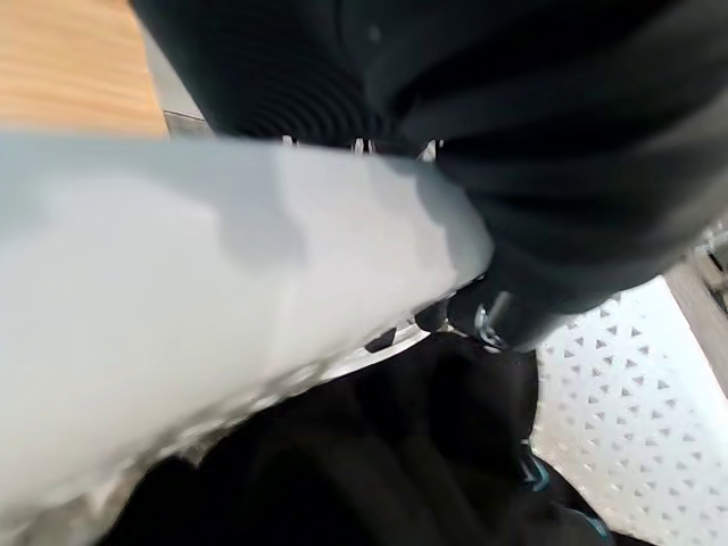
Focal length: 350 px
[request] Which of the point at (420,131) and the point at (667,488) is at the greater distance from the camera?
[reply] the point at (667,488)
[request] The point at (406,185) or the point at (22,180), which one's closer?
[reply] the point at (22,180)
[request] Depth of the point at (282,348) from the viewer? Roughly is fine.
[reply] 2 in
[request] Please give distance of the point at (667,488) from the point at (22,180). Roughly is fine.
[reply] 11 in
